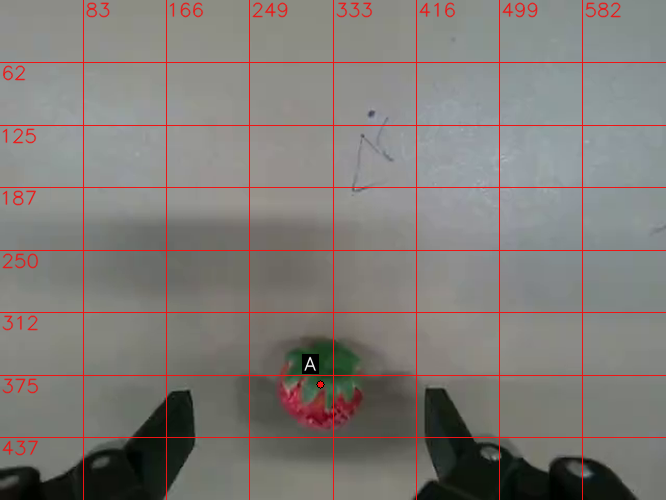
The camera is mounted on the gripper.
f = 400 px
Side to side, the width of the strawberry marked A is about 1.3in.
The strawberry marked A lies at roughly 5.8in from the camera.
